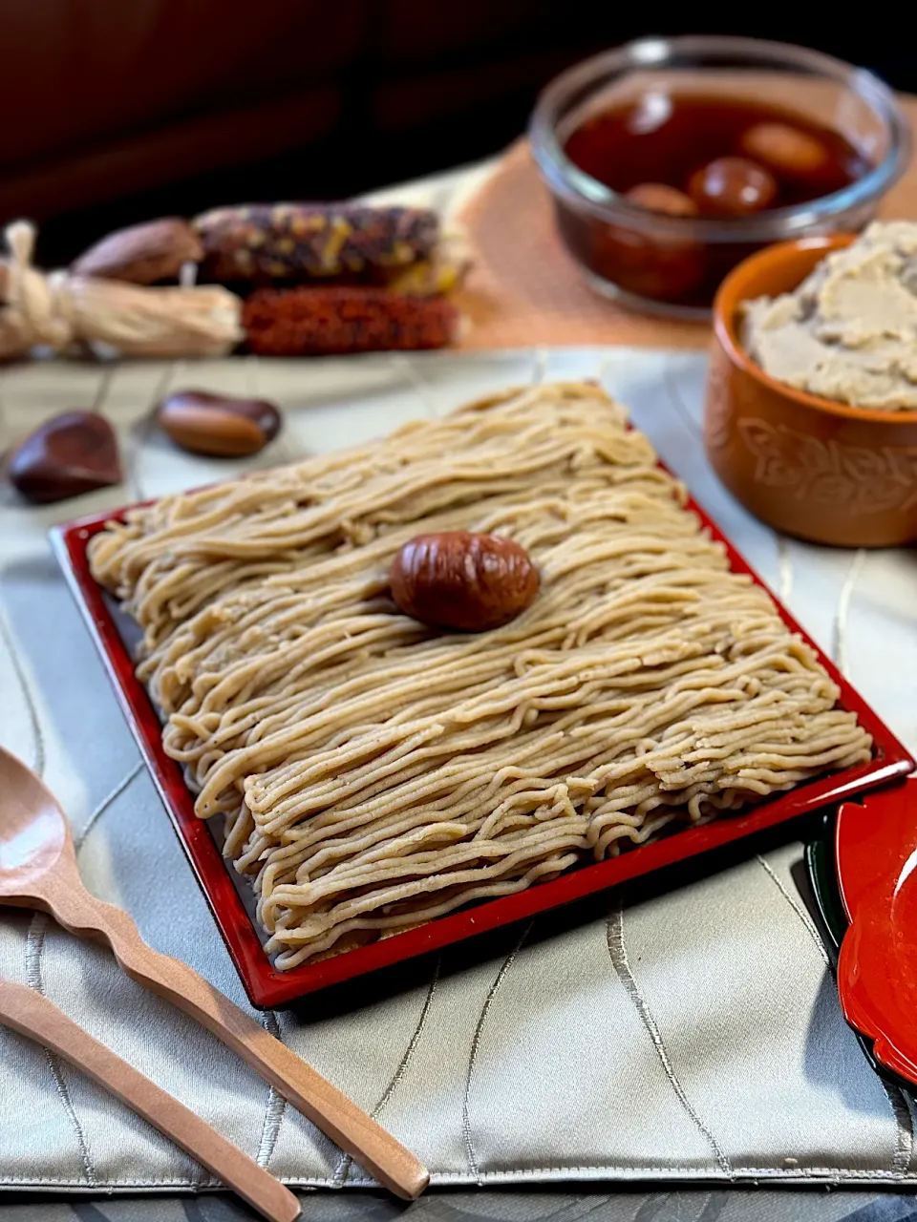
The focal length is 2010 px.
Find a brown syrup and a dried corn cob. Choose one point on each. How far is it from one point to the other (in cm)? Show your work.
Brown syrup: at (680, 169), depth ~ 64.3 cm
Dried corn cob: at (312, 241), depth ~ 62.1 cm
Difference in the image plane ~ 11.9 cm
Depth difference = 64.3 - 62.1 = 2.2 cm
Total distance = sqrt(difference in the image plane**2 + depth difference**2) = sqrt(11.9**2 + 2.2**2) = 12.1 cm
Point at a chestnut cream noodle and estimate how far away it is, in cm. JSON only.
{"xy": [439, 712], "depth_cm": 48.5}
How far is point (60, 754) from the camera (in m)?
0.52
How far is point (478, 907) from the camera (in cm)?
46.2
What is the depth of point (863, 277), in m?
0.54
